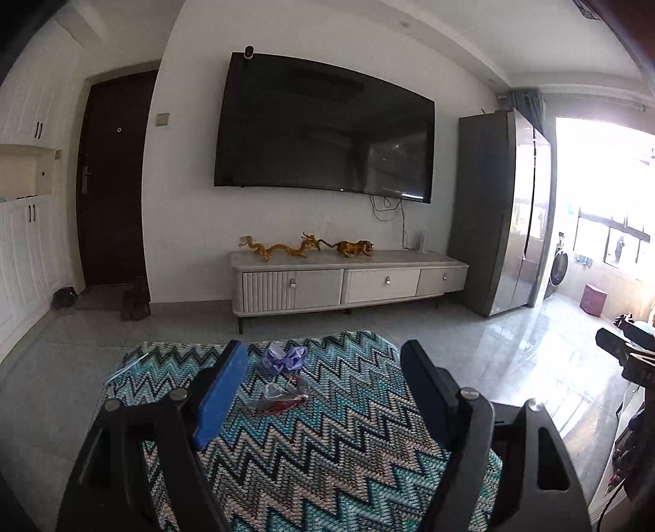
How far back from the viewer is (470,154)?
1.75 m

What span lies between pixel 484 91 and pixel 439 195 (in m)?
1.53

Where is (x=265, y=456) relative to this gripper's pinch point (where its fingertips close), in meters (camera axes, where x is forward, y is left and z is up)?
(0.135, 0.078, -0.206)

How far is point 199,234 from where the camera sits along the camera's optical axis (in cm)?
136.5

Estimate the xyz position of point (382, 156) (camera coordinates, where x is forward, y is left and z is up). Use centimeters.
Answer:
(156.9, -40.6, 82.9)

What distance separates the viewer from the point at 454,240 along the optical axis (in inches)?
81.47

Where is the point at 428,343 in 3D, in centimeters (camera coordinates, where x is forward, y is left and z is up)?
(142.0, -64.8, -41.9)

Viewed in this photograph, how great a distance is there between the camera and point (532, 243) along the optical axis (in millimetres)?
1723

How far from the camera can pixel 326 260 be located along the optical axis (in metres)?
1.48

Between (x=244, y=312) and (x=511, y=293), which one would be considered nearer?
(x=244, y=312)

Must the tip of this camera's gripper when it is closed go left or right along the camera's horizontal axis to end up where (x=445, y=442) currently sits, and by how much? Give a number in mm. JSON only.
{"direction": "right", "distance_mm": 41}

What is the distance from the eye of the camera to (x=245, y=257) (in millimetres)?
1387

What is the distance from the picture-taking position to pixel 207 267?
4.747 ft

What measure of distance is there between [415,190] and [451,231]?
63.3 centimetres

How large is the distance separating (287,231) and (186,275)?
0.71 metres

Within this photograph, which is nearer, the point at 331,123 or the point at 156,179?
the point at 156,179

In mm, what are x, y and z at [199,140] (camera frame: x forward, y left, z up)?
(1190, 734, 795)

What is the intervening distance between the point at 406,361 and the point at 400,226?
189.9cm

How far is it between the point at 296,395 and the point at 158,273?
143.0 centimetres

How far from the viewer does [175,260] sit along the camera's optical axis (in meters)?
1.36

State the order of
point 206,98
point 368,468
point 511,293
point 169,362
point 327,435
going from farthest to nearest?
point 511,293, point 206,98, point 169,362, point 327,435, point 368,468

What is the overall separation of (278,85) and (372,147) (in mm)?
747

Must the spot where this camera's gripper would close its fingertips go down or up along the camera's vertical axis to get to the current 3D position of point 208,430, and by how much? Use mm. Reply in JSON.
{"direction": "down", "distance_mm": 18}

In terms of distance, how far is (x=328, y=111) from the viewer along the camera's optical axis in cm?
134.0

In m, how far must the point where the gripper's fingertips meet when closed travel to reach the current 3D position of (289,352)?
0.35

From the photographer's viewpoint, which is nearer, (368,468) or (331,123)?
(368,468)

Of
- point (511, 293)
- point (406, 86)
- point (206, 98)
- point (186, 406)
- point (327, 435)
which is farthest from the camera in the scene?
point (511, 293)
